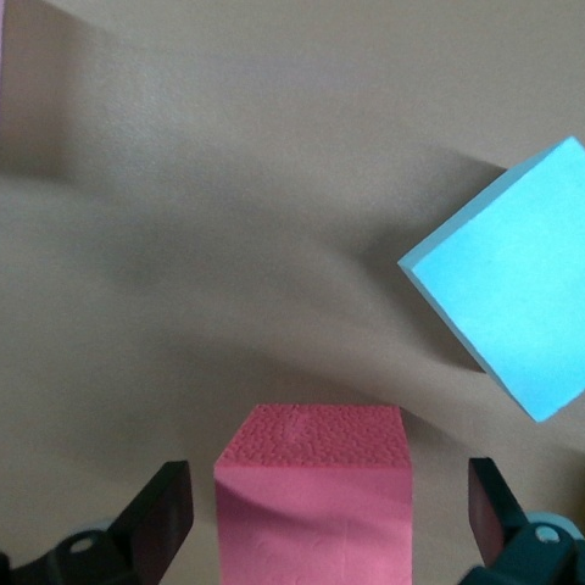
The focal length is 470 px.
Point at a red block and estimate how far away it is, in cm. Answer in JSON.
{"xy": [312, 495], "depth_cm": 13.8}
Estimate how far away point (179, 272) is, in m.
0.193
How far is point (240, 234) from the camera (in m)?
0.191
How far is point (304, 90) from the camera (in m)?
0.186
